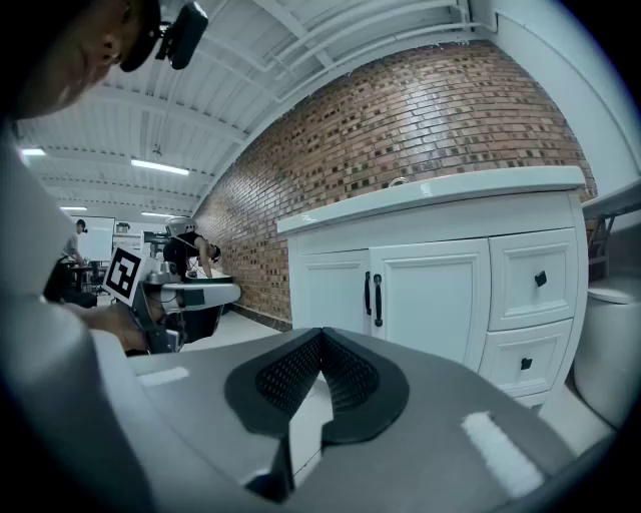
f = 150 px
**Question:** What distance separates point x=213, y=292 from the camera?
**Answer:** about 17.0 centimetres

**Question:** What distance separates point x=213, y=195 from the camera?
**Answer:** about 278.4 centimetres

**Question:** What distance separates point x=198, y=213 from the camera?
**Answer:** about 374.9 centimetres

**Question:** What distance separates point x=301, y=231 from the camera?
**Answer:** about 55.9 centimetres

